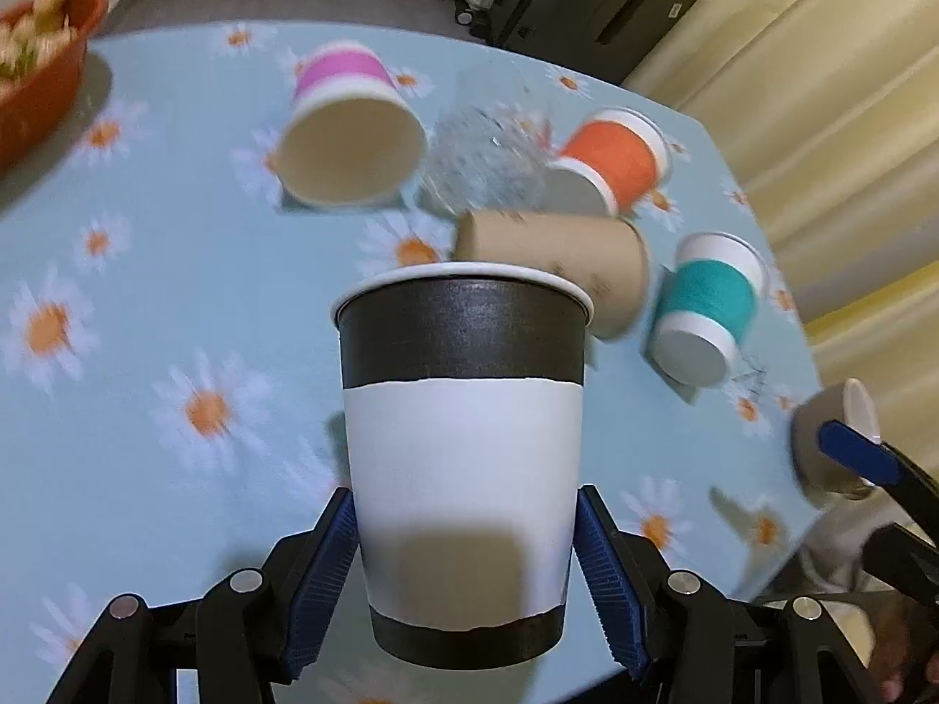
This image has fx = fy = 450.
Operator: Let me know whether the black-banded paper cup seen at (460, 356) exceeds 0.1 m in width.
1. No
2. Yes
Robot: 1. No
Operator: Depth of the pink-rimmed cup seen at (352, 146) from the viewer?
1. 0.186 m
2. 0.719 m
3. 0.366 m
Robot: 1. 0.186 m
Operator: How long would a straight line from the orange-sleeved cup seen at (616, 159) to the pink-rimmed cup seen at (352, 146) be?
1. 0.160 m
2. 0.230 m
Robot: 1. 0.160 m
